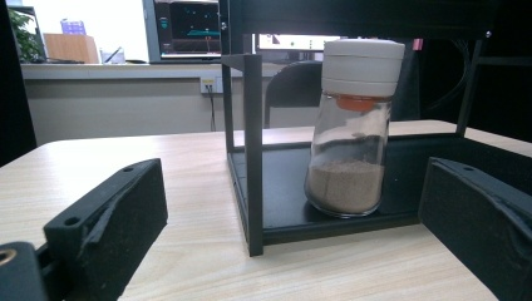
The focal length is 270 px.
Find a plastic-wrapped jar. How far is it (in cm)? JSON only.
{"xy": [363, 62], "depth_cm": 19.1}
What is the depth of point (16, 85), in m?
1.065
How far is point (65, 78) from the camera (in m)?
1.311
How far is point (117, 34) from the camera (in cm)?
323.3
